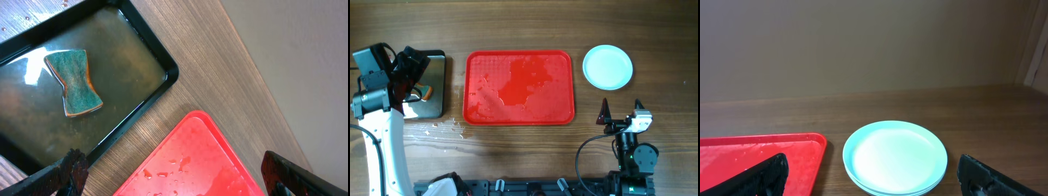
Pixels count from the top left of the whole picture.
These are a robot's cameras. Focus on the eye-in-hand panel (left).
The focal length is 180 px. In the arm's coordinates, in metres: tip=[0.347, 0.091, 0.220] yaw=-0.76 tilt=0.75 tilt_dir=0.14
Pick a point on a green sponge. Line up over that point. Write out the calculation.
Green sponge: pixel (73, 81)
Going straight down, the gripper lands at: (104, 130)
Error right in the image ≈ -0.051 m
Error up in the image ≈ 0.071 m
Image right, in the arm's axes = (cos(yaw), sin(yaw)) = (cos(-0.76), sin(-0.76)) = (0.725, -0.689)
Image up, in the arm's axes = (-sin(yaw), cos(yaw)) = (0.689, 0.725)
Move = error right × image right + error up × image up = -0.051 × (0.725, -0.689) + 0.071 × (0.689, 0.725) = (0.012, 0.087) m
New position = tip + move = (0.347, 0.091) + (0.012, 0.087) = (0.359, 0.178) m
Length of the move = √(0.012² + 0.087²) = 0.088 m
Already lined up (within 0.02 m)? 0.088 ≥ 0.02, so no
